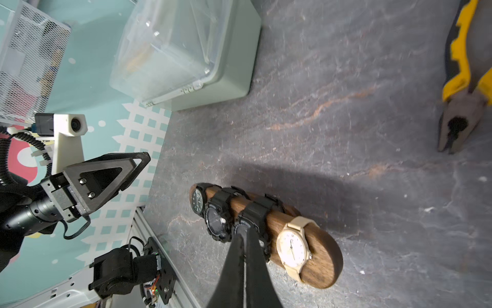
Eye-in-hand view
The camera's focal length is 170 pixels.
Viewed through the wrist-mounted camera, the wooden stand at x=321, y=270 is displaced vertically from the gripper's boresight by 75 mm down.
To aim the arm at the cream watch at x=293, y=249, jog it 49 mm to the right and 68 mm down.
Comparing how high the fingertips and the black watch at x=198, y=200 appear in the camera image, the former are lower.
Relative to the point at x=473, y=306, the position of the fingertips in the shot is higher.
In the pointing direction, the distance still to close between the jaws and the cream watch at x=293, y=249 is 47 mm.
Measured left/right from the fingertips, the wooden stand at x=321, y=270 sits 73 mm to the right.
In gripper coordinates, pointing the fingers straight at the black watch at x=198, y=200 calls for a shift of 75 mm to the left and 114 mm down.
